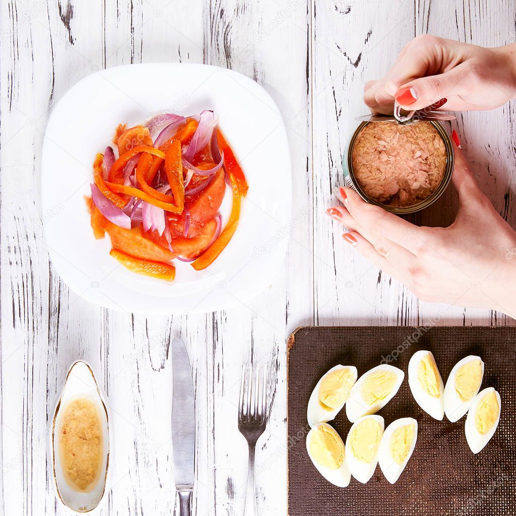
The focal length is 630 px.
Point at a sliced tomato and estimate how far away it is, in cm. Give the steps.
Pixel: (136, 243)
Edges: (106, 229), (172, 259)
Size in the image = sqrt((172 - 106)^2 + (259 - 229)^2) = 72 px
Physical size ≈ 6.0 cm
Distance = focal length * physical size / size in the image = 630 * 6.0 / 72 = 52.5 cm
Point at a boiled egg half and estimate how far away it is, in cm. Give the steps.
Pixel: (427, 384)
Edges: (417, 351), (436, 419)
Size in the image = sqrt((436 - 417)^2 + (419 - 351)^2) = 71 px
Physical size ≈ 5.9 cm
Distance = focal length * physical size / size in the image = 630 * 5.9 / 71 = 52.4 cm
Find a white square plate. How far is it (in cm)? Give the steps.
Pixel: (134, 106)
Edges: (49, 119), (284, 253)
Size in the image = sqrt((284 - 49)^2 + (253 - 119)^2) = 271 px
Physical size ≈ 22.5 cm
Distance = focal length * physical size / size in the image = 630 * 22.5 / 271 = 52.3 cm
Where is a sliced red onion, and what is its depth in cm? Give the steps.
Pixel: (201, 134)
Edges: (187, 160), (212, 111)
Size in the image = sqrt((212 - 187)^2 + (160 - 111)^2) = 55 px
Physical size ≈ 4.6 cm
Distance = focal length * physical size / size in the image = 630 * 4.6 / 55 = 52.7 cm
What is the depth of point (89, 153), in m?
0.53
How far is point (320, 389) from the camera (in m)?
0.54
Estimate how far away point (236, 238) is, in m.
0.54
